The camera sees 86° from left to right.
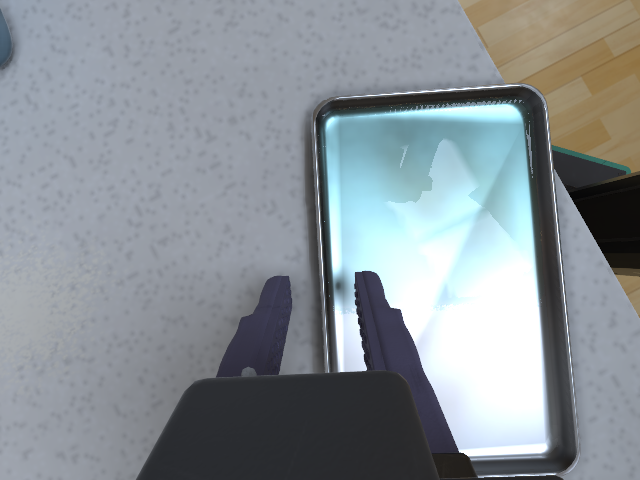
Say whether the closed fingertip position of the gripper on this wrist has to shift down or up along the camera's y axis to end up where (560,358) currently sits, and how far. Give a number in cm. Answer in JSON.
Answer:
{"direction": "down", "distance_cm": 4.0}

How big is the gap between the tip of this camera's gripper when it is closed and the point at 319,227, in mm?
37

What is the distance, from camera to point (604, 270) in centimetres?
19.9

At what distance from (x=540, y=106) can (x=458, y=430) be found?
0.608 feet

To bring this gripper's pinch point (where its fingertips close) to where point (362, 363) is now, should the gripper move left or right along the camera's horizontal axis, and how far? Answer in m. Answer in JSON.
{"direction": "right", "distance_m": 0.023}

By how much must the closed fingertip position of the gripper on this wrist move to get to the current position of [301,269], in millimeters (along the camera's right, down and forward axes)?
(-12, -6, 38)

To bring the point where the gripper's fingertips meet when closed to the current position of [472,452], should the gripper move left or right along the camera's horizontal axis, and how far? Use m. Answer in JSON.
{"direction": "right", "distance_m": 0.083}

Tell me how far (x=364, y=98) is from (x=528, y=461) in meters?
0.218

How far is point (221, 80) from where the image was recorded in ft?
0.693

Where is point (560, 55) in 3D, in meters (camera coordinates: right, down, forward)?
(0.778, -0.597, 1.114)

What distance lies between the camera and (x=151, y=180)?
210 mm

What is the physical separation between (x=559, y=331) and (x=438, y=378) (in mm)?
69

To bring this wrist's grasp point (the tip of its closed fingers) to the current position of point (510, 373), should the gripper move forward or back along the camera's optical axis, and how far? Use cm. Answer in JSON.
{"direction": "forward", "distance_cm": 2.6}

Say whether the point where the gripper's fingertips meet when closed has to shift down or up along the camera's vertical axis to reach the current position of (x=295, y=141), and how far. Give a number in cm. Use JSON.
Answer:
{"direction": "up", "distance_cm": 8.3}

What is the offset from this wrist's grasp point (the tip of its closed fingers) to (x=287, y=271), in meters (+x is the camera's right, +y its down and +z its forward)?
(-0.021, -0.005, 0.038)

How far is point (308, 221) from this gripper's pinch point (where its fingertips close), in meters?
0.053

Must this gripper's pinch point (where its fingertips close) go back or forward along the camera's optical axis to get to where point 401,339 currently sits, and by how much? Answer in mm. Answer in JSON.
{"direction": "back", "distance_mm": 59}

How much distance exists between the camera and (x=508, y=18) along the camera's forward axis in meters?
1.125

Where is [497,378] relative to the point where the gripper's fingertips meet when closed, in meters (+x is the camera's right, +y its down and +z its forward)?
(0.098, 0.054, 0.026)

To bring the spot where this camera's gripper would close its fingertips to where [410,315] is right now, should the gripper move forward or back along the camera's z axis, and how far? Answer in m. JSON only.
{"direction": "forward", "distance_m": 0.030}
